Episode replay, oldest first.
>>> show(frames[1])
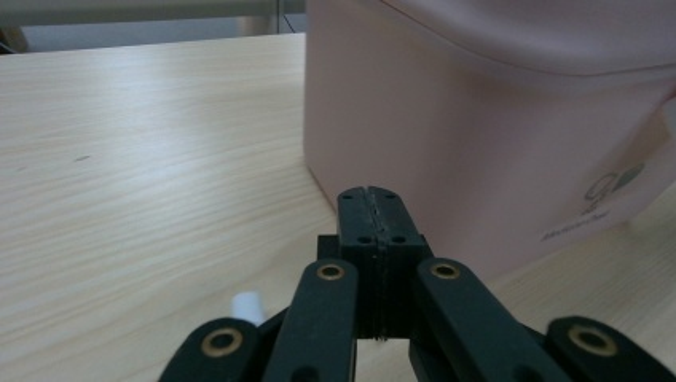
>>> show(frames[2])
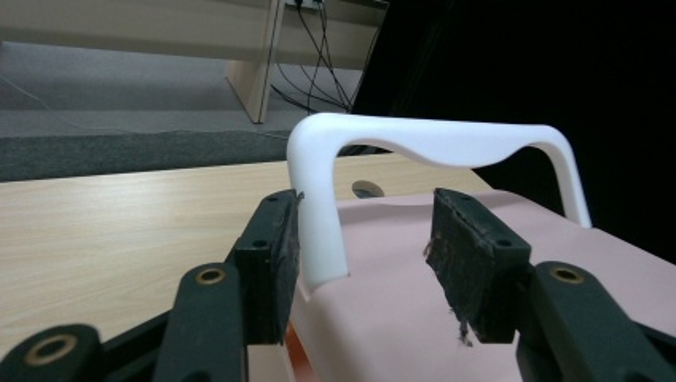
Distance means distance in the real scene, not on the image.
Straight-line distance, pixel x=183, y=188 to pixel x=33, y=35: 1.25 m.
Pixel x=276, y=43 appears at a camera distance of 1.55 m.
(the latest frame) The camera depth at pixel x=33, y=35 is 1.16 m.
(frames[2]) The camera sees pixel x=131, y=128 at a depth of 1.48 m.
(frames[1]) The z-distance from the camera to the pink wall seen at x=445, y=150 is 0.12 m.
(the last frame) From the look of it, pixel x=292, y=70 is 2.21 m from the camera.
